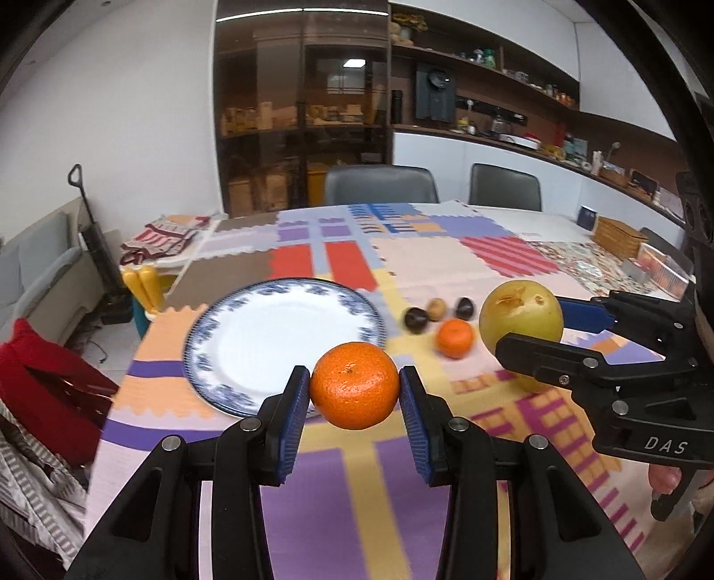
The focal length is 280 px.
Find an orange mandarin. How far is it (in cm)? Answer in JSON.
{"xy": [355, 385], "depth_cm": 10.7}
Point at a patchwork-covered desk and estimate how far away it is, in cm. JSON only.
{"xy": [335, 491], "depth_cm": 16.3}
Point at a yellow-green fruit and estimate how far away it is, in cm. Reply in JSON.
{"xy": [520, 319], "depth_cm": 12.0}
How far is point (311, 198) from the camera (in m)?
1.280
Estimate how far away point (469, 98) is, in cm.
131.3
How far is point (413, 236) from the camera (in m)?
0.545
